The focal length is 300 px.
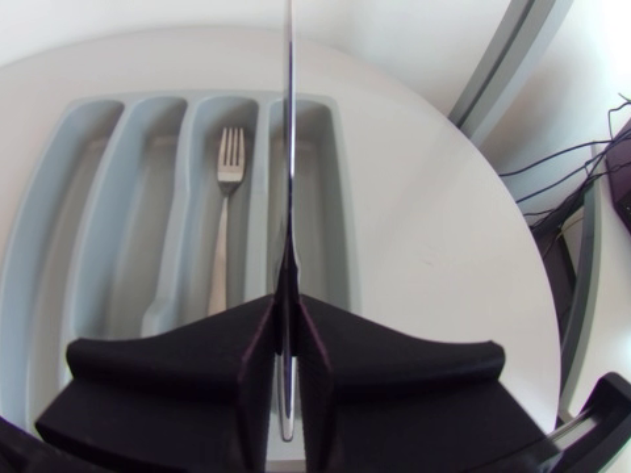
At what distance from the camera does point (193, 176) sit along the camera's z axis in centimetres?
23.7

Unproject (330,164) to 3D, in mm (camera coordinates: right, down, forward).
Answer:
(13, -60, 245)

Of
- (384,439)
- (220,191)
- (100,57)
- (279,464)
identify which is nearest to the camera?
(384,439)

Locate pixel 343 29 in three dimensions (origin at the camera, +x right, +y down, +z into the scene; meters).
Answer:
(0.061, -0.383, 0.458)

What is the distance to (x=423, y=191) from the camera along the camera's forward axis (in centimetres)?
30.7

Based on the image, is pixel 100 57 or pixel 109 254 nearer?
pixel 109 254

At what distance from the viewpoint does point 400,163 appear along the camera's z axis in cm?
31.9

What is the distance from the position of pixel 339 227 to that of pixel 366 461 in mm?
185

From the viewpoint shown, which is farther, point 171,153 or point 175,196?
point 171,153

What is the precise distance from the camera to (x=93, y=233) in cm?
17.6

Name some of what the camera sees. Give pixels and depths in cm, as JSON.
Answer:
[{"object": "fork", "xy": [226, 224], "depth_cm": 24.3}]

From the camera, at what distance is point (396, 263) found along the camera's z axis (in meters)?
0.263

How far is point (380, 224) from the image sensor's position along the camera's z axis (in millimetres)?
278

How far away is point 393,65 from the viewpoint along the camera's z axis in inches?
20.96

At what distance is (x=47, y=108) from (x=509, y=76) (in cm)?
64.0

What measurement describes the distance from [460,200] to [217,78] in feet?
1.116

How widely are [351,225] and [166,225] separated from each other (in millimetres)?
157

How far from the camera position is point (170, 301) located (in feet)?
0.608
